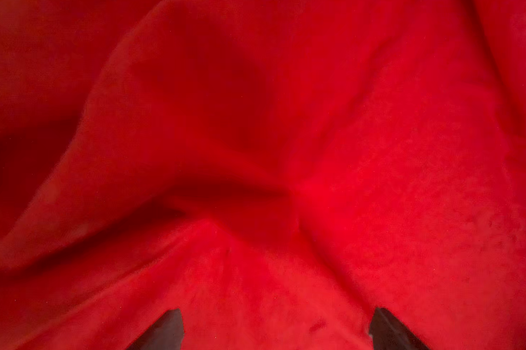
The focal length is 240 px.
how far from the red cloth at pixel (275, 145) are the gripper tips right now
8.0 centimeters.
